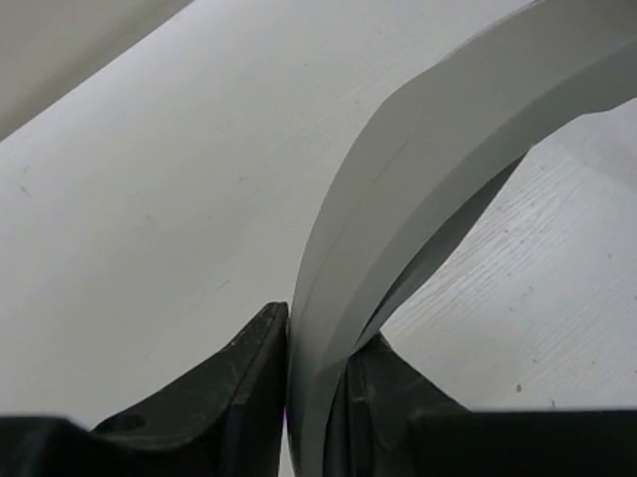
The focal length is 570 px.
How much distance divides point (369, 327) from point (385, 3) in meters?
0.520

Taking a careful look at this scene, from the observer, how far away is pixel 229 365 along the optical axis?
0.327 feet

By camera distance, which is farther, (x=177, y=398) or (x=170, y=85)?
(x=170, y=85)

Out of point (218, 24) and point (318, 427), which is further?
point (218, 24)

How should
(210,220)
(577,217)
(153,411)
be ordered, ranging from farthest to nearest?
(210,220) > (577,217) > (153,411)

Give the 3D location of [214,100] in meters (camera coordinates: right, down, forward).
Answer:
(-0.099, -0.132, 0.557)

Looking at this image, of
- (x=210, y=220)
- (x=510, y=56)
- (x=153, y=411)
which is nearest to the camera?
(x=153, y=411)

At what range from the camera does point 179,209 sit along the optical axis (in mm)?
524

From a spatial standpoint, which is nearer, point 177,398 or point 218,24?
point 177,398

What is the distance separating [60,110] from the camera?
0.583 m

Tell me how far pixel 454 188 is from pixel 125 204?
486 mm

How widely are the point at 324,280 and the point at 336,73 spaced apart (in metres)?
0.464

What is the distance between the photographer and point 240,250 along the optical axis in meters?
0.500

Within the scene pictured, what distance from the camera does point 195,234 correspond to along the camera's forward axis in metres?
0.513

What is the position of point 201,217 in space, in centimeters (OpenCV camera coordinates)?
(-10.4, -1.9, 51.8)

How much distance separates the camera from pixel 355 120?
52.3 centimetres

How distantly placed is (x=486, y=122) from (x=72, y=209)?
20.37 inches

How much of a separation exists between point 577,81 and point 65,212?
0.531 metres

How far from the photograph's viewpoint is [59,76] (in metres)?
0.584

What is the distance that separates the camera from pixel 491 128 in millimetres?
91

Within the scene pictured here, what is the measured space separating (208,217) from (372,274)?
0.433 m

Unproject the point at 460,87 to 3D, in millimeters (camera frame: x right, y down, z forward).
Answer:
(26, -28, 104)

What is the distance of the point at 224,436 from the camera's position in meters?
0.067
